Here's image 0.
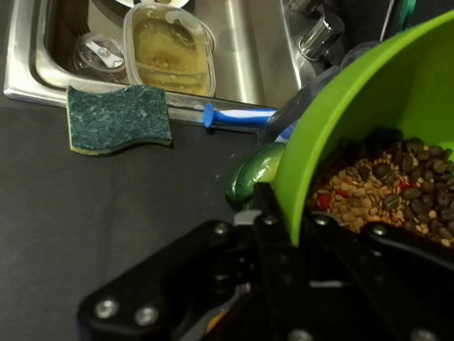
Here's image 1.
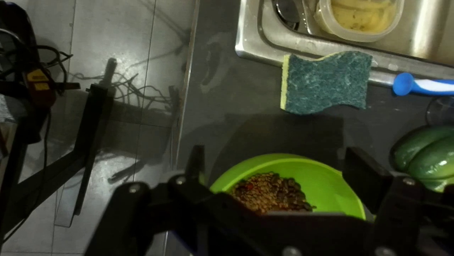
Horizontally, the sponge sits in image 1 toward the right.
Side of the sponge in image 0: left.
